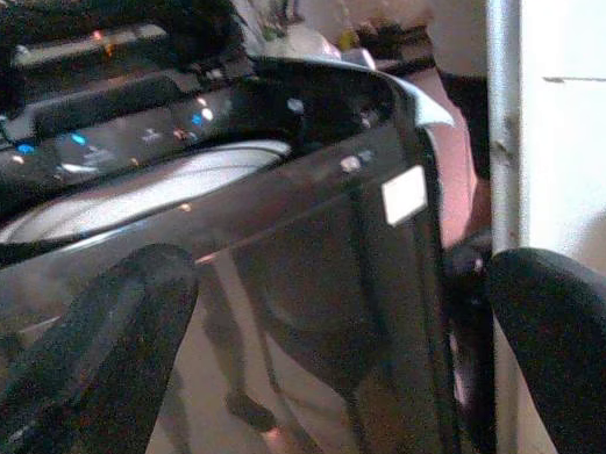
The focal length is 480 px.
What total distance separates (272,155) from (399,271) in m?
0.347

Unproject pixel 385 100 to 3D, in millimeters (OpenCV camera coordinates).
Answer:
(102, -154, 573)

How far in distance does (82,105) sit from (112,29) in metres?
0.117

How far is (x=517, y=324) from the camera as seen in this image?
9.2cm

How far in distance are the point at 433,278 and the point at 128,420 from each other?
540 millimetres

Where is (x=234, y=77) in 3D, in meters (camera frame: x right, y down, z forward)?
(-0.110, -0.241, 0.755)

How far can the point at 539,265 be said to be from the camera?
85 millimetres

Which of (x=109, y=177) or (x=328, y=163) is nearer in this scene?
(x=328, y=163)

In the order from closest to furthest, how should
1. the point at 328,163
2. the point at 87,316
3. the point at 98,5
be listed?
the point at 87,316
the point at 328,163
the point at 98,5

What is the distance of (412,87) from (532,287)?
0.527m

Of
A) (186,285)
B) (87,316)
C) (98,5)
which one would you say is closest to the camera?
(87,316)

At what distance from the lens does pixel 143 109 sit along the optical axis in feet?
2.342

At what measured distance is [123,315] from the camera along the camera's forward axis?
0.072 metres

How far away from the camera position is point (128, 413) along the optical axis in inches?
2.86

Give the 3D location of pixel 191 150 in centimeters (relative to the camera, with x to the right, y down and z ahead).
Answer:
(-18.2, -12.4, 76.5)

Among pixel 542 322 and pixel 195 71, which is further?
pixel 195 71

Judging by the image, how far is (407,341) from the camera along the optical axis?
1.937 feet

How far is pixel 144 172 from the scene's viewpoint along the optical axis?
0.763m

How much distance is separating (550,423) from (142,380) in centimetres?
7.1

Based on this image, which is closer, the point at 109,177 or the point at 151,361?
the point at 151,361

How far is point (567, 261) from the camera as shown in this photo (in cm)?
8.4

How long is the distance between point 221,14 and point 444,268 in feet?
1.671

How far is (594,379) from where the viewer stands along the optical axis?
0.227 ft
